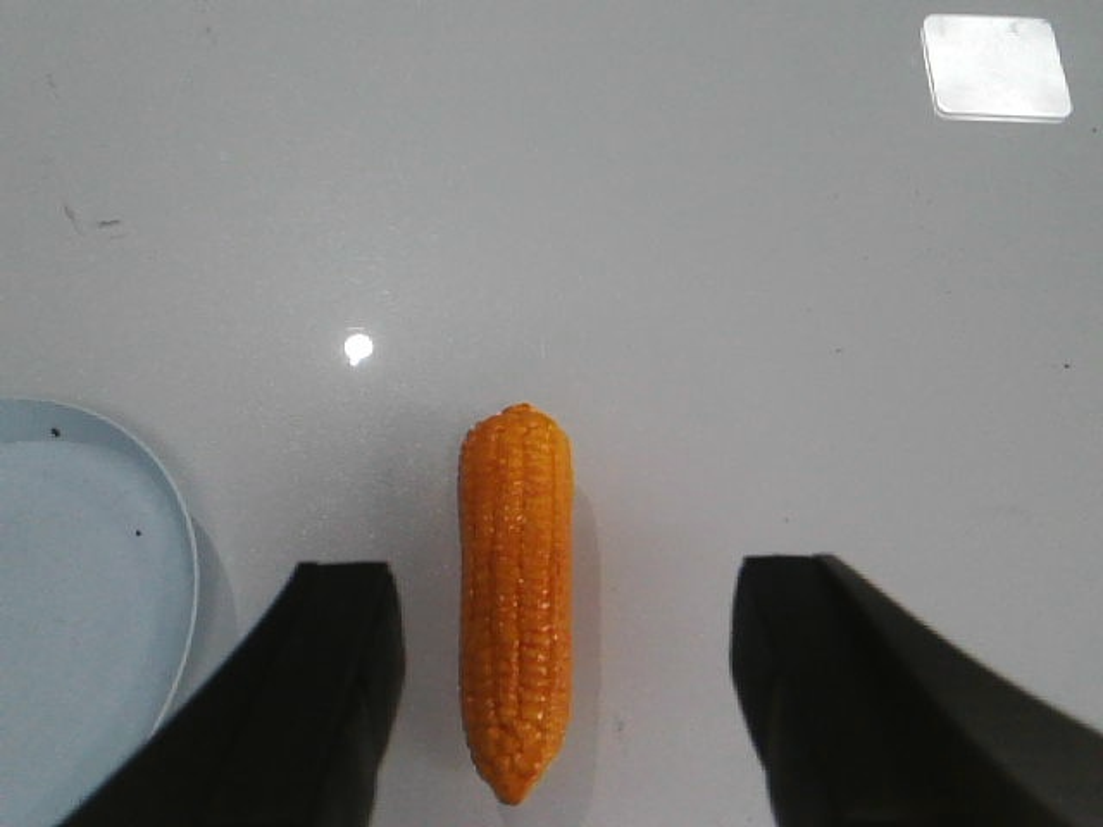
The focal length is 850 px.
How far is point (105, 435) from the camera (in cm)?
35.1
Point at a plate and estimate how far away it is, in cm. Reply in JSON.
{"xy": [97, 541], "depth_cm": 34.2}
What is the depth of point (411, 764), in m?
0.308
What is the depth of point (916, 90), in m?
0.443
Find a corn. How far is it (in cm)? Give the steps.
Location: (514, 457)
Opposite edges: (462, 604), (569, 604)
Apparent size = 569 - 462 = 107 px
True size: about 3.7 cm
Distance from the camera = focal length * true size / apparent size = 850 * 3.7 / 107 = 29.4 cm
